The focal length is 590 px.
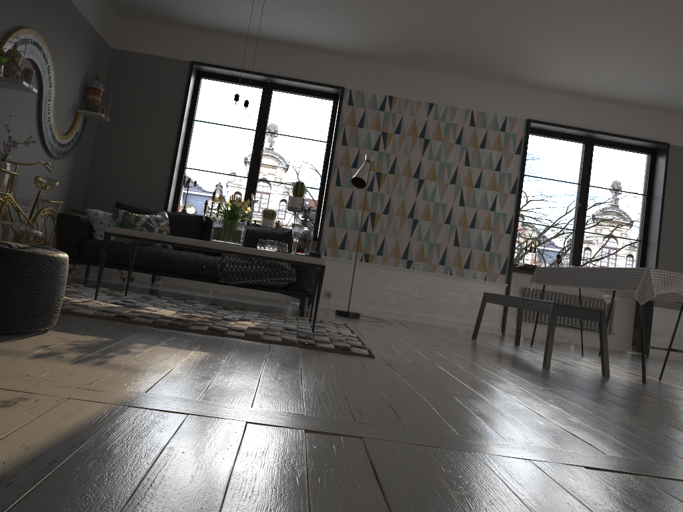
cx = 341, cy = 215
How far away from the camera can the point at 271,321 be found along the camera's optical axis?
427 cm

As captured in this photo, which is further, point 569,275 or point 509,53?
point 509,53

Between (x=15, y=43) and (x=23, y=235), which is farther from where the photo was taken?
(x=15, y=43)

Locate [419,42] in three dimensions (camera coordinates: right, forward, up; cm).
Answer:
(84, 634, 186)

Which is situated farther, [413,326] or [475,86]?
[475,86]

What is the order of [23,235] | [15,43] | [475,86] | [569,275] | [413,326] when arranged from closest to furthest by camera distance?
[23,235] < [15,43] < [569,275] < [413,326] < [475,86]

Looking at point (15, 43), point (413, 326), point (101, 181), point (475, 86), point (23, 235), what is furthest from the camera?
point (475, 86)

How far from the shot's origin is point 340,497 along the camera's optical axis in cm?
117

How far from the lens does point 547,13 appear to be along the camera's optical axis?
5.29 meters

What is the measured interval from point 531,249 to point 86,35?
5566 millimetres

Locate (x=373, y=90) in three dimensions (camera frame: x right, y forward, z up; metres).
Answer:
(0.39, 7.10, 1.51)

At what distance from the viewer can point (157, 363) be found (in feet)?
7.24

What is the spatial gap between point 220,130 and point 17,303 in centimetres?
3670

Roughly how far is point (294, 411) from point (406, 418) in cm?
38

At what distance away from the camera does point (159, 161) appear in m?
6.83

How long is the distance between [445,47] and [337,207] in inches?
85.2

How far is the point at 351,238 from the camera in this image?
6.93 meters

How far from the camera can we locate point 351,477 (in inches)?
50.9

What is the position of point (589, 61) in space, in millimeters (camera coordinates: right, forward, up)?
(2587, 6161, 1616)

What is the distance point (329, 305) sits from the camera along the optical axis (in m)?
6.83

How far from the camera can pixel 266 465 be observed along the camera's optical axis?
1277 millimetres

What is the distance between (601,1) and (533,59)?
1.41 m

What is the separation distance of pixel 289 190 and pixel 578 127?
103 ft
